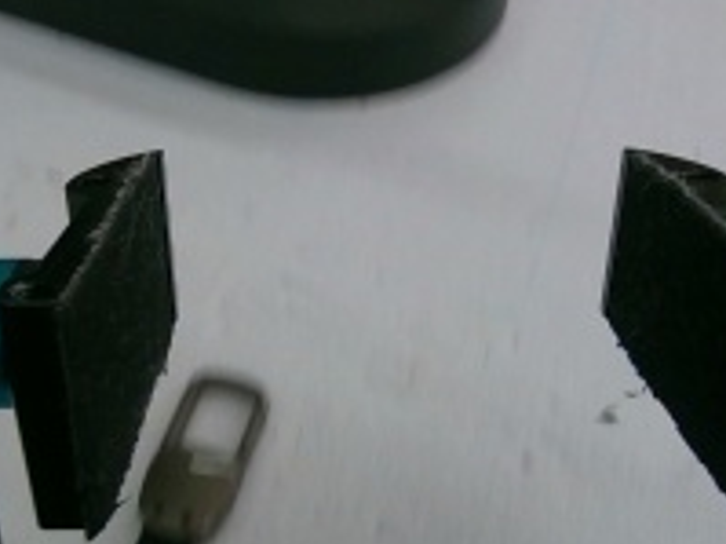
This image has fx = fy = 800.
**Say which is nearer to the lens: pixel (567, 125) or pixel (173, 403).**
pixel (173, 403)

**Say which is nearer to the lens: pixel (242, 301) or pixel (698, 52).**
pixel (242, 301)

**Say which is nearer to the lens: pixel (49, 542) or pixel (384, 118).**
pixel (49, 542)

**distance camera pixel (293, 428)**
about 19.8 cm

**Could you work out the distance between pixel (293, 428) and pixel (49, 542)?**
about 6.1 cm

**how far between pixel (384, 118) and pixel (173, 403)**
about 12.3 cm

